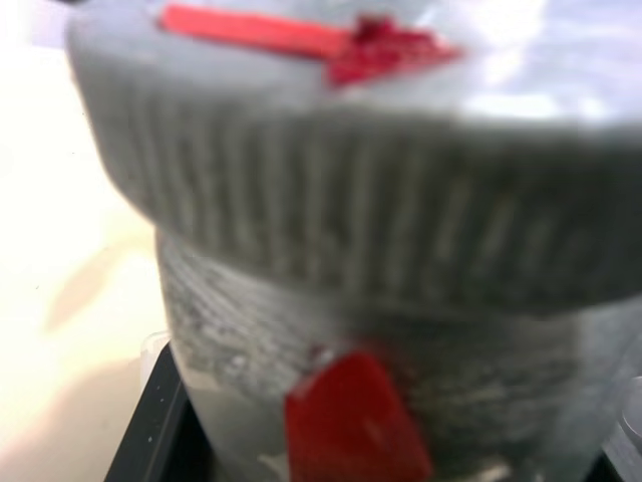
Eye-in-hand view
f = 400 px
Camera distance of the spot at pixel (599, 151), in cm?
8.9 cm

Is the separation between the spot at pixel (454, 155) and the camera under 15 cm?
yes

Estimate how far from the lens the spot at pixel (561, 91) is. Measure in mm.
108 mm

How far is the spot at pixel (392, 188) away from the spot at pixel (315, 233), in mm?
22 mm

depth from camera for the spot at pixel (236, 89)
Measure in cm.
10.9 cm

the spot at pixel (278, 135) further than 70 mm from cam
yes

